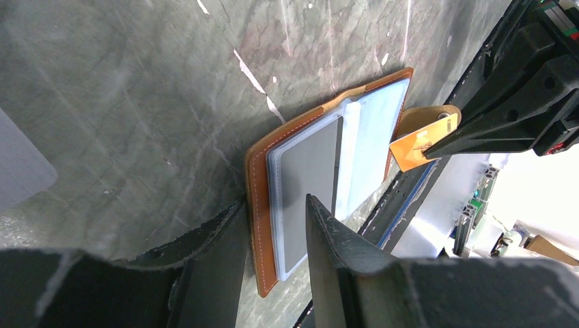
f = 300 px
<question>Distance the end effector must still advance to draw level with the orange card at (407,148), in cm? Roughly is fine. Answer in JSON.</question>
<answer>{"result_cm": 9}</answer>
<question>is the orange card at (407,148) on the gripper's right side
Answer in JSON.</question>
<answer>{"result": true}</answer>
